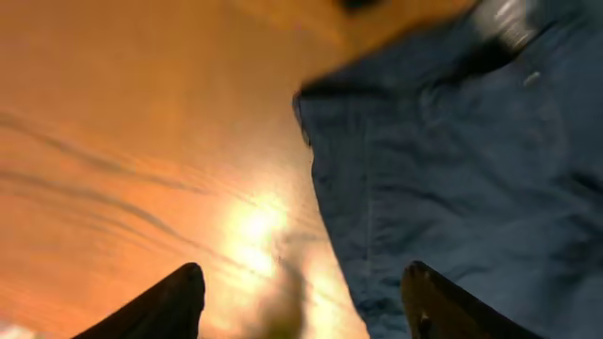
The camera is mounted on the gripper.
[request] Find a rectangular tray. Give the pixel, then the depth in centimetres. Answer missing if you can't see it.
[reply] missing
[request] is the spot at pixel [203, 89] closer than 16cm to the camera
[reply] No
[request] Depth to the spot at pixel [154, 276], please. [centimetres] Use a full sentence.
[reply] The scene depth at the spot at pixel [154, 276] is 35.7cm.
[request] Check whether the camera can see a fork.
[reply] No
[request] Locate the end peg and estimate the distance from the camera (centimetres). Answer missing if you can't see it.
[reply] missing
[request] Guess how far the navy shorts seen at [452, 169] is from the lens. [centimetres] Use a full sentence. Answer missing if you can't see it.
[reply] The estimated depth of the navy shorts seen at [452, 169] from the camera is 30.3cm.
